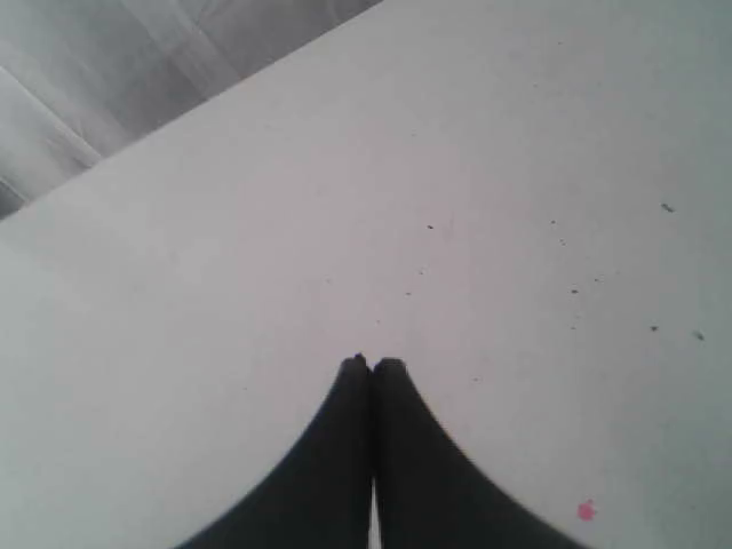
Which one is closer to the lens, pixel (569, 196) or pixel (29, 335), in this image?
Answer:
pixel (569, 196)
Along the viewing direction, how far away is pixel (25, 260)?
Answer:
25.6 in
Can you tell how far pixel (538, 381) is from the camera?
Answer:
9.6 in
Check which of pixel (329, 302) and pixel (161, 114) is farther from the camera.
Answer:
pixel (161, 114)
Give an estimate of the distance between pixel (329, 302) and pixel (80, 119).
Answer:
23.7 in
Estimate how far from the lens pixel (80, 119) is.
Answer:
30.4 in
